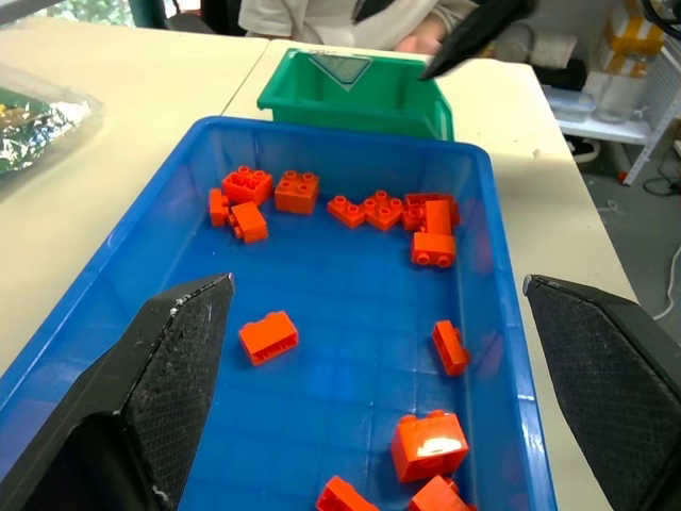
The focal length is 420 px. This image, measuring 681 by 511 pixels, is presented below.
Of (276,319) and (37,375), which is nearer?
(37,375)

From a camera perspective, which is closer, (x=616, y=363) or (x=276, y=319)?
(x=616, y=363)

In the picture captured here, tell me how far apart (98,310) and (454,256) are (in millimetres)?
233

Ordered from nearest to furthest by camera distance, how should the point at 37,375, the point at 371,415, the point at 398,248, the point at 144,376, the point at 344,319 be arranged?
the point at 144,376, the point at 37,375, the point at 371,415, the point at 344,319, the point at 398,248

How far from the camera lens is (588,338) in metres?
0.077

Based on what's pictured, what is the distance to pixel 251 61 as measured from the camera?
0.602 metres

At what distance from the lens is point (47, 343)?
0.641 ft

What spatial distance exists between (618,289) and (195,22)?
3.309 ft

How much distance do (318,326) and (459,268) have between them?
0.110 meters

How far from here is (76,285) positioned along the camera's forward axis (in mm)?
219

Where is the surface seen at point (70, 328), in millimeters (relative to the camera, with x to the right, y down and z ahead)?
(-134, 36, 209)

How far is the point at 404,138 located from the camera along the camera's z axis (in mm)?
339

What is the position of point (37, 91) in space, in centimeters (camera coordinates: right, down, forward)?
(-30.3, -16.6, 41.8)

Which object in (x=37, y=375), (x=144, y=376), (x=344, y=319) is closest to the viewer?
(x=144, y=376)

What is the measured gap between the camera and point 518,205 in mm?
390

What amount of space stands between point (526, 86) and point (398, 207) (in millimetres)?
399

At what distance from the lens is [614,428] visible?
0.069m

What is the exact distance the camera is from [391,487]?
210mm

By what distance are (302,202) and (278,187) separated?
24 millimetres

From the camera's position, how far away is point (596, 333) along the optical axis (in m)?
0.074

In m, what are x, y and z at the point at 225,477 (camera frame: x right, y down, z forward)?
(-0.058, 0.112, 0.211)

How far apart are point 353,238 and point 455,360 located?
129 millimetres

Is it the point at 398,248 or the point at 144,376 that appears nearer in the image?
the point at 144,376
